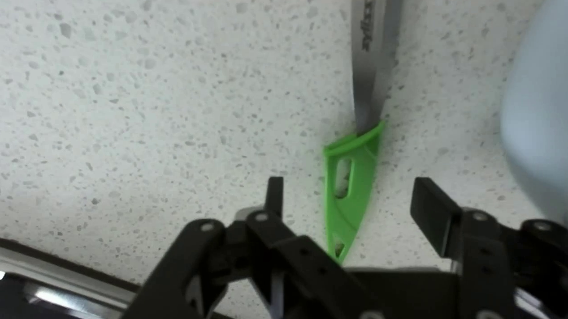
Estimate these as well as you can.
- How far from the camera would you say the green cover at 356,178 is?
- 17 cm.
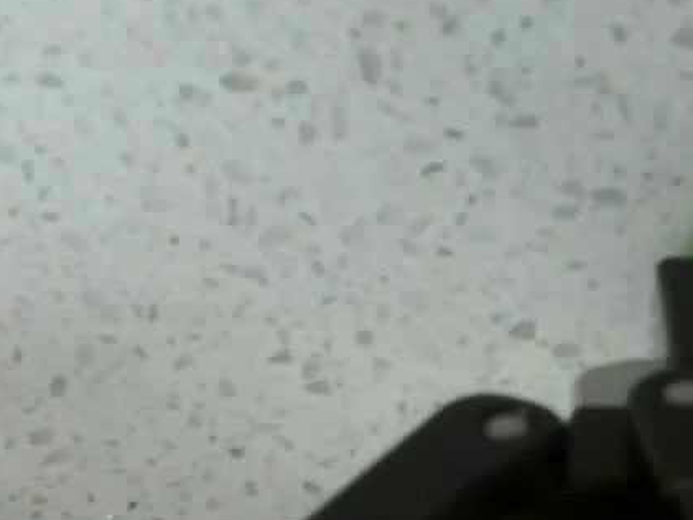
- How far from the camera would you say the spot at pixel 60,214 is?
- 17 cm.
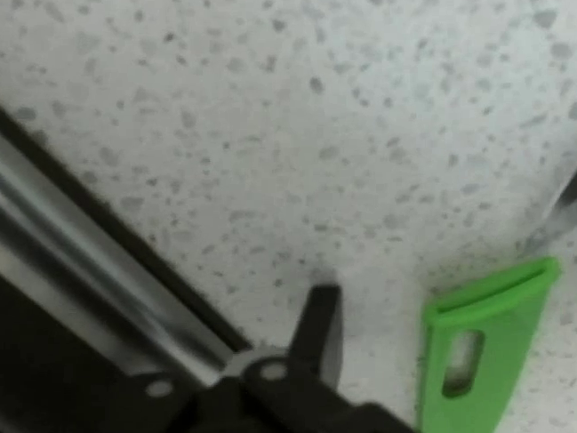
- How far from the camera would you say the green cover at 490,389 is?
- 16 cm.
